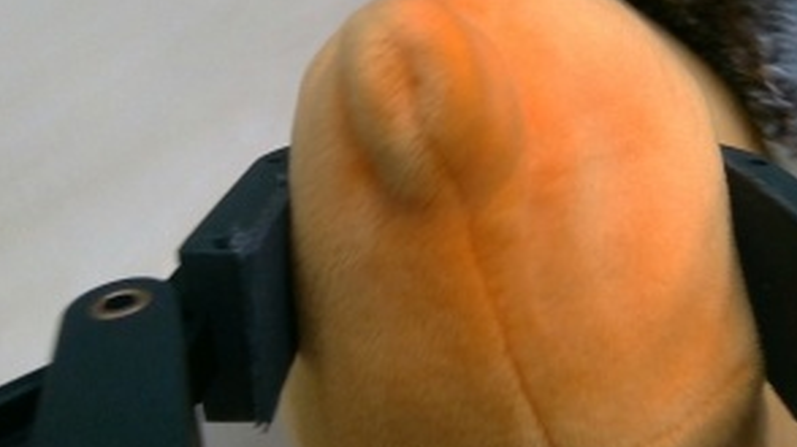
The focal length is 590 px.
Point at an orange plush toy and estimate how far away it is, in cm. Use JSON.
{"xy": [519, 264], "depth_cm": 7.0}
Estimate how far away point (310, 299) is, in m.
0.08
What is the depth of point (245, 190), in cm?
8.2
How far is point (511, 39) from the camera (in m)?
0.08
